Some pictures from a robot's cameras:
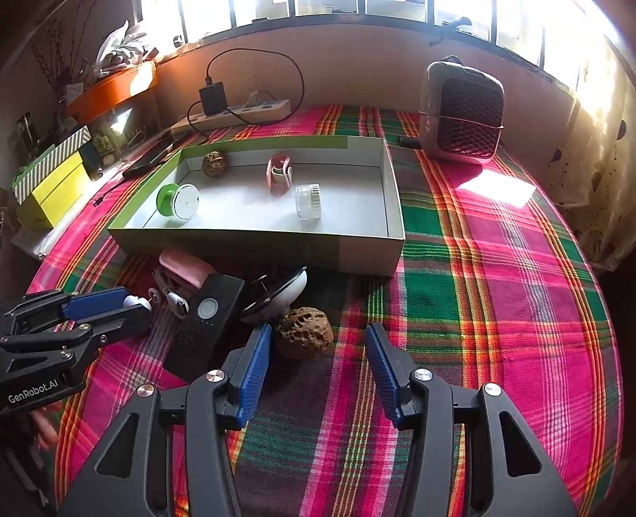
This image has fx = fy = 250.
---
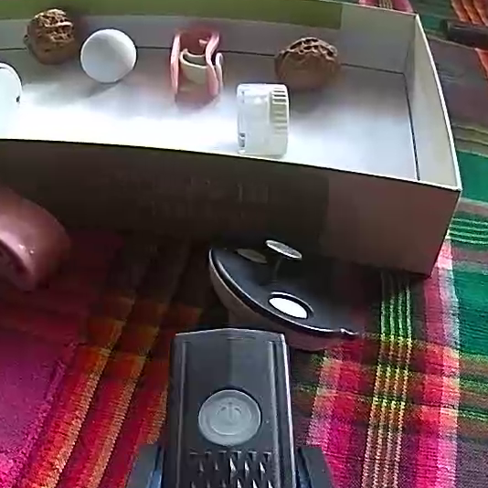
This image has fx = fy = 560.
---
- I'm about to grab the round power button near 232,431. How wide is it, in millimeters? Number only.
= 13
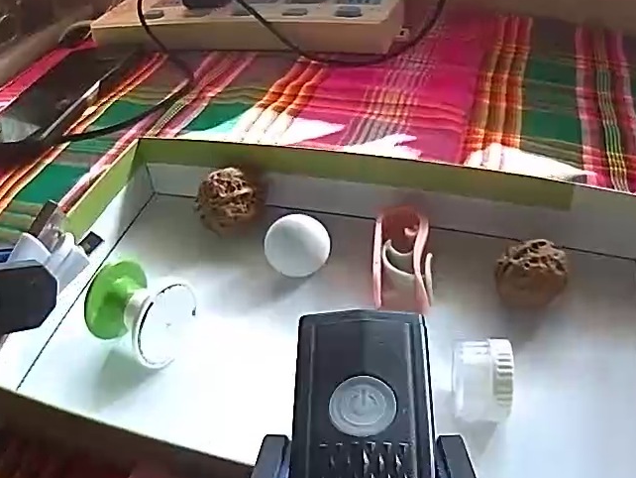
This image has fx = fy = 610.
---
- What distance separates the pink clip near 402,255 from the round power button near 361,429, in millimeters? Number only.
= 138
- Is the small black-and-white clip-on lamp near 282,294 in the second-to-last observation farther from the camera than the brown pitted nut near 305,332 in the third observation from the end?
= Yes
